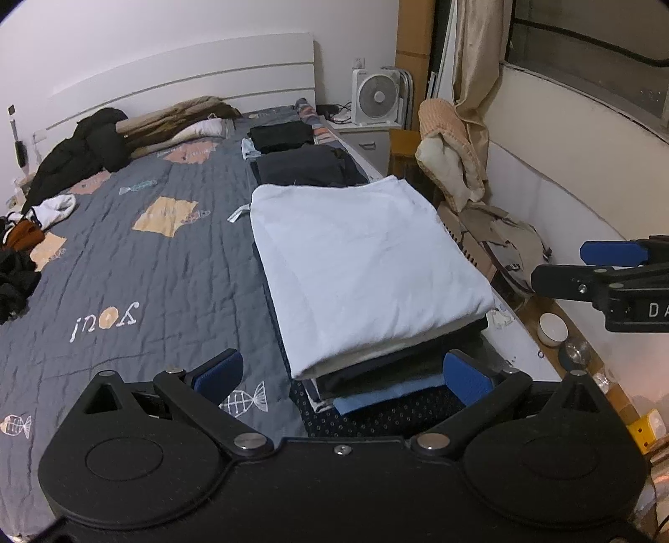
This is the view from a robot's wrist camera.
- point 412,229 camera distance: 42.9 centimetres.
- point 202,118 depth from viewpoint: 134.4 centimetres.
- deeper object, point 490,96 vs point 383,100: Point 383,100.
- sensor-to-point 353,336 distance: 32.6 centimetres.
- point 115,127 depth (from camera): 109.6 centimetres.
- depth of point 532,83: 93.4 centimetres.
- Euclidean distance point 490,96 to point 532,83: 25.2 centimetres.
